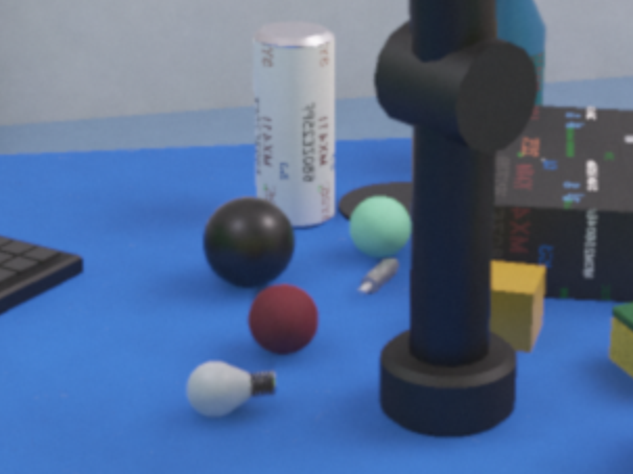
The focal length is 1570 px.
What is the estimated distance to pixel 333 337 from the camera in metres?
0.923

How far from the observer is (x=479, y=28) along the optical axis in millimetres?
741

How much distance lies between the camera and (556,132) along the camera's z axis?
108.0cm

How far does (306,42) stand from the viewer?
40.56 inches

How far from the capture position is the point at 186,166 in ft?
3.948

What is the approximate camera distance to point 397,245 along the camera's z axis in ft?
3.338

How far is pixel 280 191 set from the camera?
1.067 metres

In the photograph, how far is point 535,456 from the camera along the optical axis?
2.589ft

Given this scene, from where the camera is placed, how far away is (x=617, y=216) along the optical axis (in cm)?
94.1
